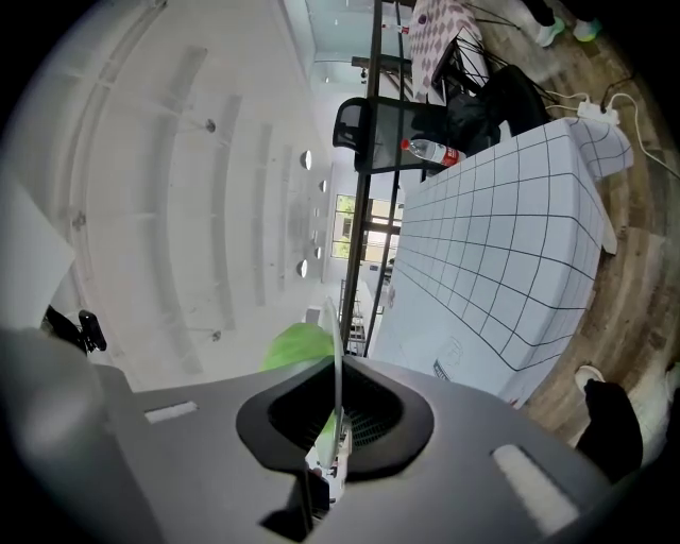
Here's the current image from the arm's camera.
how far is it the spot at pixel (408, 285) to the spot at pixel (418, 237)
In meters, please. 0.212
Tell me the depth offset from the spot at pixel (475, 270) to the spot at pixel (385, 134). In meters, please. 0.329
For the log: distance between the spot at pixel (455, 168) and the spot at pixel (440, 332)? In meters, please. 0.489
Give me the depth of the spot at pixel (408, 285). In meters, please. 0.681
Is the spot at pixel (440, 332) nearer to the point the photo was taken from than the spot at pixel (409, 205)? Return a boolean. true
depth from camera for the spot at pixel (418, 237)
In meters, please. 0.631
